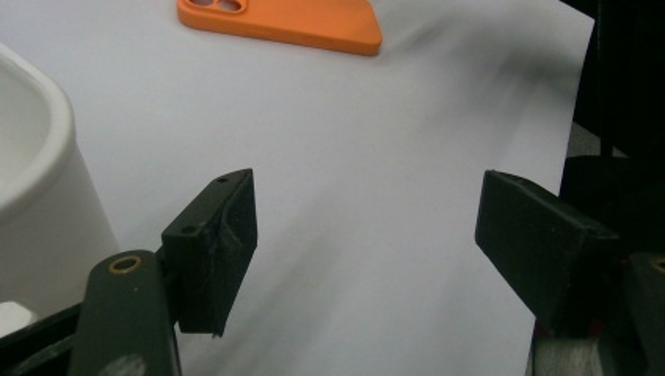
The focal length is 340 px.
[request] Find the distance between pixel (74,75) and the camera.
[reply] 18.9 cm, roughly.
[request] Quick one: pixel (433,72) or pixel (215,314), which is farther out from the camera?
[reply] Pixel (433,72) is more distant.
[request] How far is pixel (535,25) away from pixel (140,138)?
[reply] Roughly 42.8 cm.
[request] Tell me the distance from the viewpoint to pixel (535,25).
[reply] It's roughly 38.9 cm from the lens.
[request] I need to know if pixel (171,271) is closer than 4.2 cm to the camera.
[reply] no
